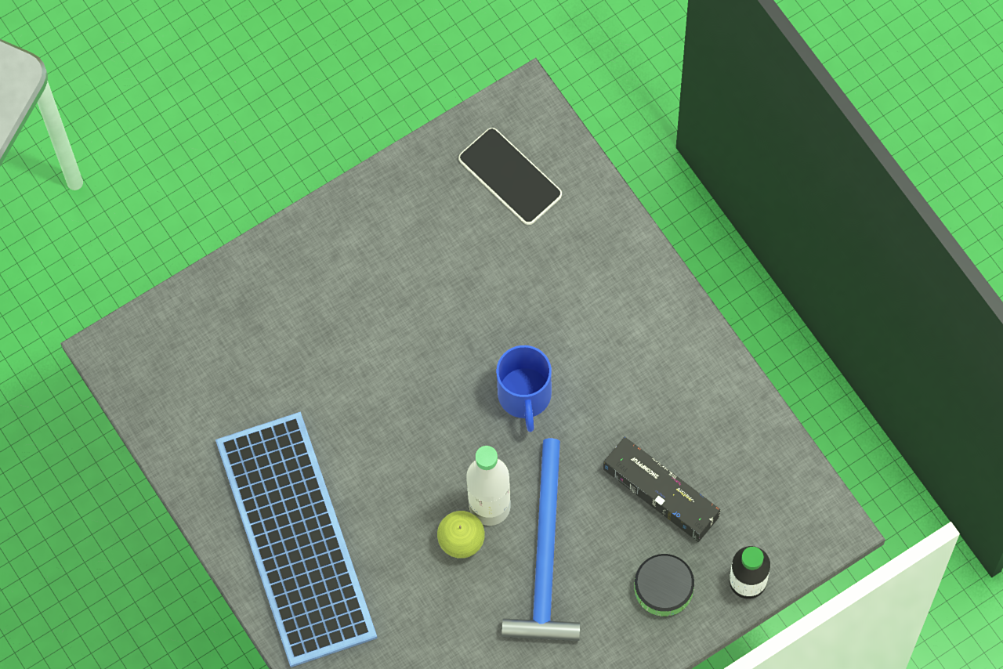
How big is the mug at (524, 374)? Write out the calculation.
Real span ≈ 10.6 cm
Edge pixels: (524, 345), (524, 417)
Apparent span = 417 − 345 = 72 px
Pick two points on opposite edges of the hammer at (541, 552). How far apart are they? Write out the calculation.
Real span ≈ 24.6 cm
Edge pixels: (541, 474), (541, 638)
Apparent span = 638 − 474 = 164 px
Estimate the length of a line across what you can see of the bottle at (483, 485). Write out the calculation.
Real span ≈ 5.8 cm
Edge pixels: (467, 487), (508, 484)
Apparent span = √((508 − 467)² + (487 − 484)²) = 41 px
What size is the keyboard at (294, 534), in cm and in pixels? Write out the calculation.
Real span ≈ 35.8 cm
Edge pixels: (258, 425), (333, 652)
Apparent span = √((333 − 258)² + (652 − 425)²) = 239 px
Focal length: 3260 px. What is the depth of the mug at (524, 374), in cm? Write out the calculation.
Depth = focal length × real span ÷ apparent span = 3260 × 10.6 ÷ 72 = 479.9 cm
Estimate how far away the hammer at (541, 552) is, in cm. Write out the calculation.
Depth = focal length × real span ÷ apparent span = 3260 × 24.6 ÷ 164 = 489.0 cm
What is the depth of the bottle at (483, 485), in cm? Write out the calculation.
Depth = focal length × real span ÷ apparent span = 3260 × 5.8 ÷ 41 = 461.2 cm
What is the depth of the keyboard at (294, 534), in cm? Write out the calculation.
Depth = focal length × real span ÷ apparent span = 3260 × 35.8 ÷ 239 = 488.3 cm
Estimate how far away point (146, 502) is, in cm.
549.6
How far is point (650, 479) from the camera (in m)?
4.679
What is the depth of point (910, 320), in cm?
503.7
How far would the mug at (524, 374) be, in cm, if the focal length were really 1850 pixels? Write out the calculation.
Depth = focal length × real span ÷ apparent span = 1850 × 10.6 ÷ 72 = 272.4 cm
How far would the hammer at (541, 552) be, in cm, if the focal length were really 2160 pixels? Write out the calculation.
Depth = focal length × real span ÷ apparent span = 2160 × 24.6 ÷ 164 = 324.0 cm
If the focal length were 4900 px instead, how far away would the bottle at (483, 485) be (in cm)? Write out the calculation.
Depth = focal length × real span ÷ apparent span = 4900 × 5.8 ÷ 41 = 693.2 cm
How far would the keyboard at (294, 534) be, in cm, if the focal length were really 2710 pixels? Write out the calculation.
Depth = focal length × real span ÷ apparent span = 2710 × 35.8 ÷ 239 = 405.9 cm
